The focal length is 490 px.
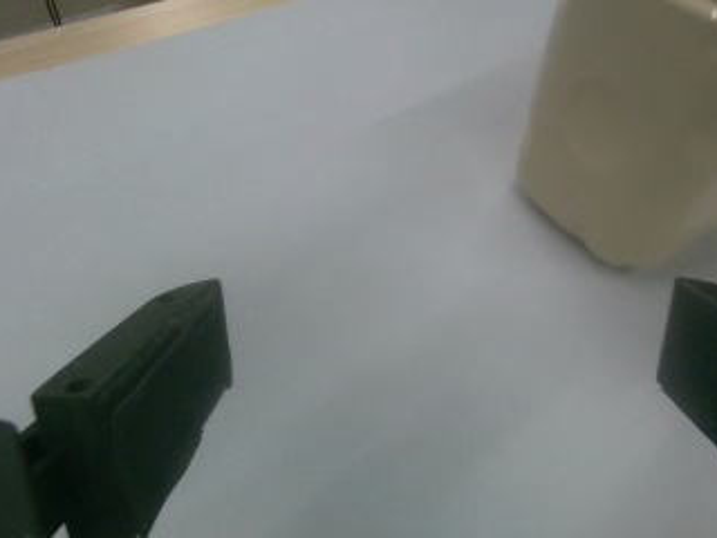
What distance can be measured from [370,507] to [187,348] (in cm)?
10.0

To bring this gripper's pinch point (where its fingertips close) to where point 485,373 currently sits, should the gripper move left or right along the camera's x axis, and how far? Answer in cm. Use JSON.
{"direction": "right", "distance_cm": 2.7}

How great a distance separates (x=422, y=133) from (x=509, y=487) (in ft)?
0.587

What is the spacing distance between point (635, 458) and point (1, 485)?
0.552ft

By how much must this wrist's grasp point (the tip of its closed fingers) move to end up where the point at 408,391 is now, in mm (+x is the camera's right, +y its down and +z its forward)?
(-1, 37, 61)

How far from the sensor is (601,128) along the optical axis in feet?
0.538

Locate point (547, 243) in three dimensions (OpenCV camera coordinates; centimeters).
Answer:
(8.4, -1.1, 21.0)

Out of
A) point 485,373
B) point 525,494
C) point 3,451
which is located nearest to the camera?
point 3,451

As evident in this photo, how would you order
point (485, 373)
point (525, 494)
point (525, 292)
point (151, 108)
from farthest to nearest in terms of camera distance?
point (151, 108) → point (525, 292) → point (485, 373) → point (525, 494)

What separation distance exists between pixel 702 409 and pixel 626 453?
0.092 m

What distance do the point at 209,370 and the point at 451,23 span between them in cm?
32.0

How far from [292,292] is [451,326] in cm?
6.5

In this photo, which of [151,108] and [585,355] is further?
[151,108]

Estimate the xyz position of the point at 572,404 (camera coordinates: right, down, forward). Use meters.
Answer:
(0.076, 0.048, 0.166)

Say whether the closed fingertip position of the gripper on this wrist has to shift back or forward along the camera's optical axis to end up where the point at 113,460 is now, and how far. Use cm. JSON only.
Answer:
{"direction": "back", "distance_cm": 5.0}

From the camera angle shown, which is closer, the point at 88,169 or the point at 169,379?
the point at 169,379

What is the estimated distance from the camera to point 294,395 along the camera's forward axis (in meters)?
0.173

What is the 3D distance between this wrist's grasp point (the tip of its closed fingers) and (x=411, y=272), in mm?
92

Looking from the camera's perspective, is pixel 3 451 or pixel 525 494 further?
pixel 525 494

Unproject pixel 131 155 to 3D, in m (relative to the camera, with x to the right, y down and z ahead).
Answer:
(-0.115, -0.057, 0.254)

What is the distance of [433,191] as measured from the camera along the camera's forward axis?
232 millimetres

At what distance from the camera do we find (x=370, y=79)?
29.0 cm

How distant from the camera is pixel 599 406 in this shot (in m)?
0.165

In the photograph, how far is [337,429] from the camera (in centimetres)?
16.5

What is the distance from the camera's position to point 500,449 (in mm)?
158

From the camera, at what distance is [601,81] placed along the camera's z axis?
15.5 cm

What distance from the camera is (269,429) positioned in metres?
0.167
